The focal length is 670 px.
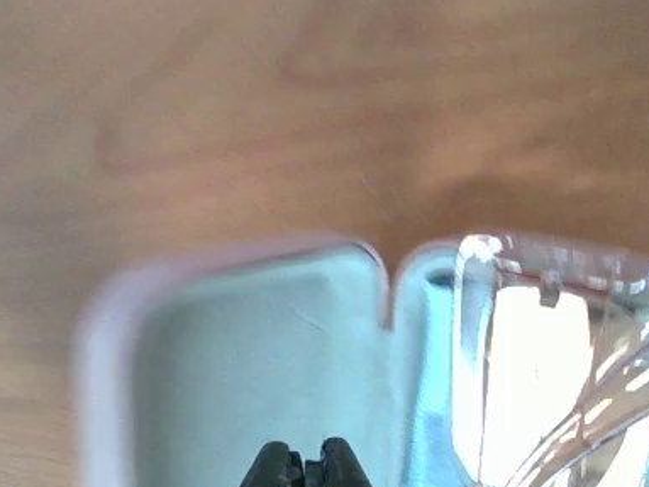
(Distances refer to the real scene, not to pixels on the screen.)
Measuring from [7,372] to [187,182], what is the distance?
0.527 ft

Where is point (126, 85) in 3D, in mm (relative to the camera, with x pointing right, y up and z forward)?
(-67, 53, 219)

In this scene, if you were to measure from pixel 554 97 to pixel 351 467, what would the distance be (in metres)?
0.091

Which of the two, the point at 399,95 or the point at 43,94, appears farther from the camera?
the point at 43,94

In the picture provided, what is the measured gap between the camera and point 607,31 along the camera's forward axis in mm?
129

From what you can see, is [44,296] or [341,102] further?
[44,296]

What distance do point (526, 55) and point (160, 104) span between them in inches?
4.66

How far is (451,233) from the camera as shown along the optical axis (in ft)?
0.508

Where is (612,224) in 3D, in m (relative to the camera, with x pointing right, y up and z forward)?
(0.057, 0.004, 0.134)

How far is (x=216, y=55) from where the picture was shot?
192 millimetres

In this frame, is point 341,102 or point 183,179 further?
point 183,179

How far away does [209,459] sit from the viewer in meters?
0.131

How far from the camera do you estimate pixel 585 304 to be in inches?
5.11

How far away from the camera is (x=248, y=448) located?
13.8cm

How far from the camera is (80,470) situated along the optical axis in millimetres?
272

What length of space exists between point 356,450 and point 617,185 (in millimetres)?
81

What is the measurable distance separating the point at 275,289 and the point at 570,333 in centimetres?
5.9

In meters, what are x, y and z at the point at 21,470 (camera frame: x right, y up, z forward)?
(-0.143, -0.107, 0.305)

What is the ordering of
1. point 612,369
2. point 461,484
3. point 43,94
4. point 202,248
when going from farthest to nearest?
point 43,94 → point 202,248 → point 461,484 → point 612,369

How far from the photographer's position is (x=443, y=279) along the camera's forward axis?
0.150m

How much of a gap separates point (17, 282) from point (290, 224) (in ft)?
0.525

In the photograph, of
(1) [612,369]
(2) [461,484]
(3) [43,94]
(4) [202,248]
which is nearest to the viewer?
(1) [612,369]

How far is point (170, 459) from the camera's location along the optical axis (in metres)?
0.124
